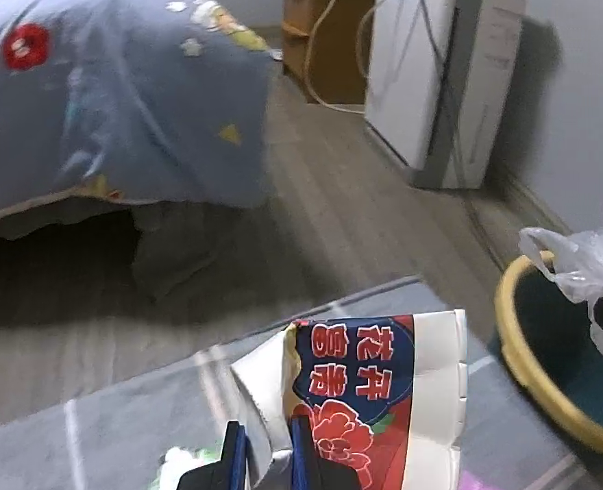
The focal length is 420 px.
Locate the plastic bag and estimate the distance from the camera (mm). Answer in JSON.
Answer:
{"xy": [593, 268], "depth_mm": 195}

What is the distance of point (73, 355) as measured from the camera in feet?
1.93

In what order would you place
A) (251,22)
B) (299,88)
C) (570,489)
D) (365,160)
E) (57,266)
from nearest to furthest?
(570,489), (57,266), (365,160), (299,88), (251,22)

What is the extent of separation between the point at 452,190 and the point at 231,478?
1.12 m

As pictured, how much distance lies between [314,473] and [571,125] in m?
1.04

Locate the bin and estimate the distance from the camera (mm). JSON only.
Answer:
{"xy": [531, 371], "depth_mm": 302}

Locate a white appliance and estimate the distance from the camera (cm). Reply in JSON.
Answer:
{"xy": [442, 62], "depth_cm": 87.8}

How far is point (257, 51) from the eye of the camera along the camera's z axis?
21.86 inches

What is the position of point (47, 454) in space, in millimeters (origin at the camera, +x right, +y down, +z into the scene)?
(-192, 150, 246)

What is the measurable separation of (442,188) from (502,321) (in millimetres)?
806

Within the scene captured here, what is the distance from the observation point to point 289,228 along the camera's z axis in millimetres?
887

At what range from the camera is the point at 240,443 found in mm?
97

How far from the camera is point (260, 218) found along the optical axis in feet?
2.98

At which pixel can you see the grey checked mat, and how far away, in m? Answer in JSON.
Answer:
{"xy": [10, 480], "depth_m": 0.222}

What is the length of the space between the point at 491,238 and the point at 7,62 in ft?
3.33

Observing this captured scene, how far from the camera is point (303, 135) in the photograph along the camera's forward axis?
51.17 inches

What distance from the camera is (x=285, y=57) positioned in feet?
5.83

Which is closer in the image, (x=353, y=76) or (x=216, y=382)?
(x=216, y=382)

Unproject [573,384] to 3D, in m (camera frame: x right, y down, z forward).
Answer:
(0.394, 0.175, 0.489)

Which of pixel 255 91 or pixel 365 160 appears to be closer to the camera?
pixel 255 91

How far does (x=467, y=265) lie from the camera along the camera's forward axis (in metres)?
0.84
